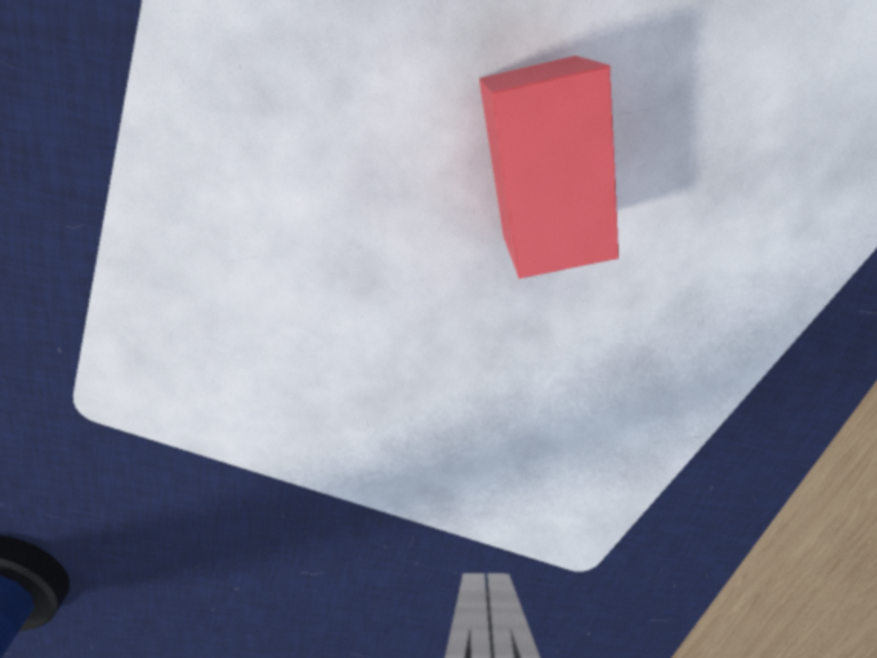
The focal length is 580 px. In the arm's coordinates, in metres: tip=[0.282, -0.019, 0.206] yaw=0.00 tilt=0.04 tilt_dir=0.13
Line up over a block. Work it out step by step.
Block: at (553, 163)
Spot straight below the gripper: (444, 228)
Error right in the image ≈ 0.043 m
Error up in the image ≈ 0.048 m
Image right, in the arm's axes = (cos(yaw), sin(yaw)) = (cos(0.00), sin(0.00)) = (1.000, 0.000)
Image up, in the arm's axes = (-sin(yaw), cos(yaw)) = (0.000, 1.000)
Move = error right × image right + error up × image up = 0.043 × (1.000, 0.000) + 0.048 × (0.000, 1.000) = (0.043, 0.048) m
Goal = tip + move = (0.282, -0.019) + (0.043, 0.048) = (0.325, 0.029) m
Length of the move = √(0.043² + 0.048²) = 0.064 m
Lined up already (within 0.02 m)? 0.064 ≥ 0.02, so no
